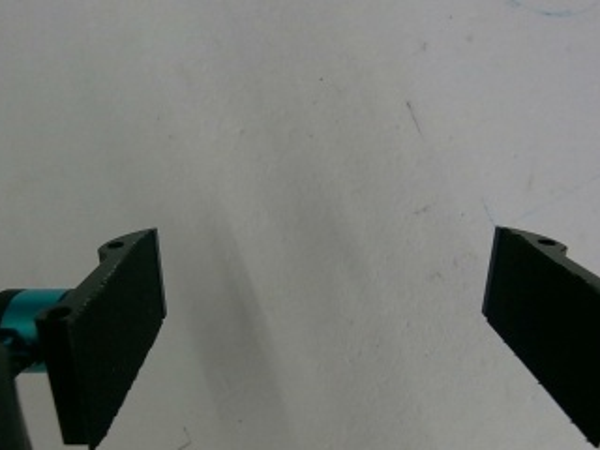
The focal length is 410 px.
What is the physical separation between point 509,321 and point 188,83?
13.6cm

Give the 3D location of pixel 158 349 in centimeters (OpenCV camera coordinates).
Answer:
(-5.3, 4.7, 15.1)

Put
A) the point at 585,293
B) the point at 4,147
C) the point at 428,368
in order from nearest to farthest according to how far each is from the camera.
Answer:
the point at 585,293
the point at 4,147
the point at 428,368

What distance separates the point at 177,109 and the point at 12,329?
0.11m

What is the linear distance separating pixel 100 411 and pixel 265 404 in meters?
0.10

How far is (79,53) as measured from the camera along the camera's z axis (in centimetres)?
15.1

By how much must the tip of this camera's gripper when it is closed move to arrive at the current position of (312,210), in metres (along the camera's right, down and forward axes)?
(0.001, -0.012, 0.052)

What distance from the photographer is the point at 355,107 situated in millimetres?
171

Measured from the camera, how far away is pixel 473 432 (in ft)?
0.57

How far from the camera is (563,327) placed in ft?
0.25

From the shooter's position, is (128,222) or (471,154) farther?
(471,154)

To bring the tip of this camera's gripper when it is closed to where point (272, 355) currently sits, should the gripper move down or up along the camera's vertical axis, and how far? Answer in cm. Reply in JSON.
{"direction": "down", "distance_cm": 4.5}

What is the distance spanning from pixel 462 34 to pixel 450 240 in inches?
3.58

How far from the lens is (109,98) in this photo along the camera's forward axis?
0.498 feet

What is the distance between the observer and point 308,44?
0.553 ft

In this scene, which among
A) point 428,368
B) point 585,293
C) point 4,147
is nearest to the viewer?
point 585,293

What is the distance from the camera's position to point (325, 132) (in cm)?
16.8

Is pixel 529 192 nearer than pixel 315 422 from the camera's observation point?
No

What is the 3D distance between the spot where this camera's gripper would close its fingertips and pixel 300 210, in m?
0.05

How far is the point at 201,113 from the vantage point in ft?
0.52

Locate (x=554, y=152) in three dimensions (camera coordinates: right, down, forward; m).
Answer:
(0.114, -0.032, 0.187)

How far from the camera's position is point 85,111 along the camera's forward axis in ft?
0.49

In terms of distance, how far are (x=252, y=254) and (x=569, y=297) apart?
10.8cm

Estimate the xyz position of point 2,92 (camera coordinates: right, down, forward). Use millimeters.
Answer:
(-110, -49, 145)

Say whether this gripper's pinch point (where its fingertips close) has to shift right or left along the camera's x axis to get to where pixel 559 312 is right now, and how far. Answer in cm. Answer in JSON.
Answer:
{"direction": "right", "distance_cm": 4.5}

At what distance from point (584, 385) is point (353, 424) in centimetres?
10.8

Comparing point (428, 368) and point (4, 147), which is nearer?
point (4, 147)
